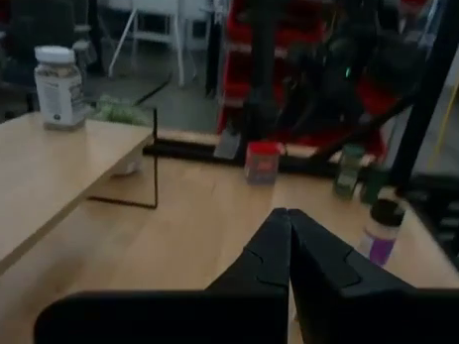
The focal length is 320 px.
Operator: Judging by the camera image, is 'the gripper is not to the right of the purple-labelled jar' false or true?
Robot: True
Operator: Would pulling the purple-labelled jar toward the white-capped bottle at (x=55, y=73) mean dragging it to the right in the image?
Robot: No
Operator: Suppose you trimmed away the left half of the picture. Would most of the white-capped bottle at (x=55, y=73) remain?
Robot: No
